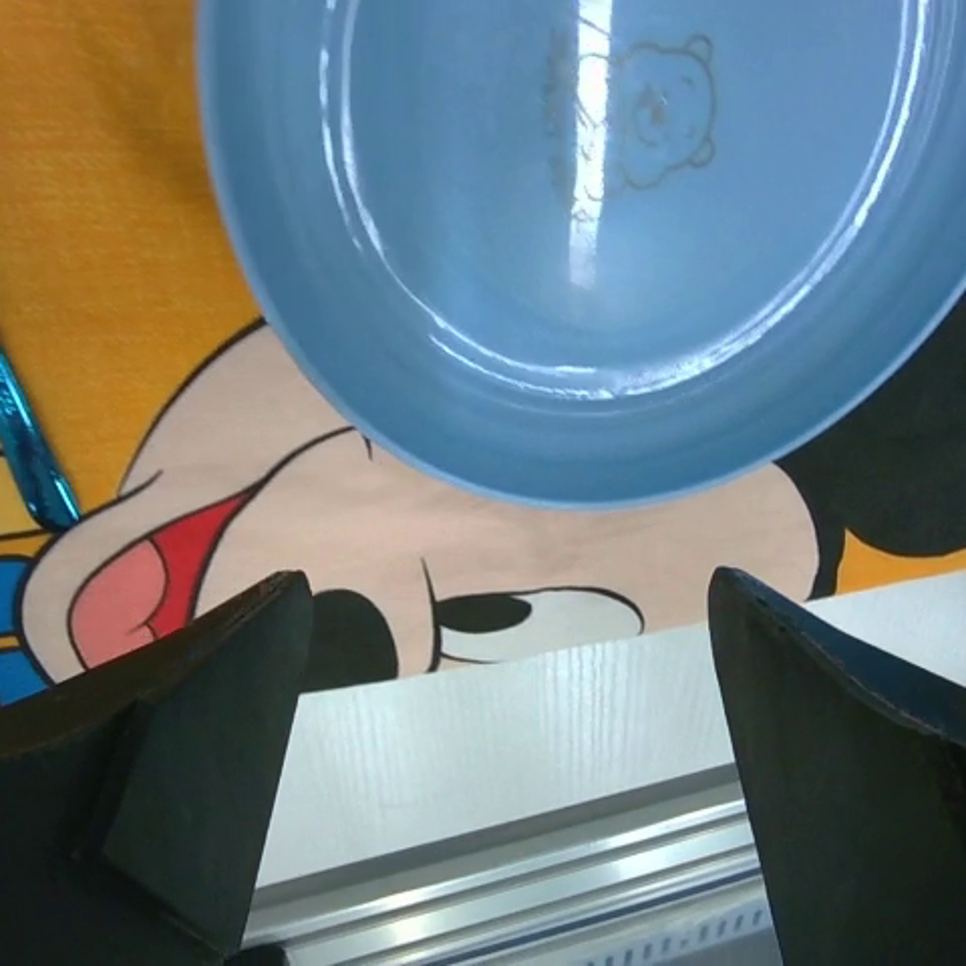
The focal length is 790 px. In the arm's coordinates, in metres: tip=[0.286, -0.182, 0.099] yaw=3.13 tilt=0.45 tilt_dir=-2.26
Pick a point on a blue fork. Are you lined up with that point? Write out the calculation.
Blue fork: pixel (37, 473)
Spot straight below the gripper: (439, 447)
Gap right in the image ≈ -0.099 m
Gap up in the image ≈ -0.004 m
Image right, in the arm's axes = (cos(yaw), sin(yaw)) = (cos(3.13), sin(3.13)) = (-1.000, 0.012)
Image up, in the arm's axes = (-sin(yaw), cos(yaw)) = (-0.012, -1.000)
Move = gap right × image right + gap up × image up = -0.099 × (-1.000, 0.012) + (-0.004) × (-0.012, -1.000) = (0.099, 0.003) m
Goal = tip + move = (0.286, -0.182) + (0.099, 0.003) = (0.385, -0.179) m
Length of the move = √(0.099² + 0.003²) = 0.099 m
Lined up (within 0.02 m)? 0.099 ≥ 0.02, so no
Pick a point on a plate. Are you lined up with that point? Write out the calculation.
Plate: pixel (586, 250)
Spot straight below the gripper: (439, 447)
Gap right in the image ≈ 0.045 m
Gap up in the image ≈ 0.042 m
Image right, in the arm's axes = (cos(yaw), sin(yaw)) = (cos(3.13), sin(3.13)) = (-1.000, 0.012)
Image up, in the arm's axes = (-sin(yaw), cos(yaw)) = (-0.012, -1.000)
Move = gap right × image right + gap up × image up = 0.045 × (-1.000, 0.012) + 0.042 × (-0.012, -1.000) = (-0.046, -0.041) m
Goal = tip + move = (0.286, -0.182) + (-0.046, -0.041) = (0.240, -0.223) m
Length of the move = √((-0.046)² + (-0.041)²) = 0.062 m
Lined up (within 0.02 m)? 0.062 ≥ 0.02, so no
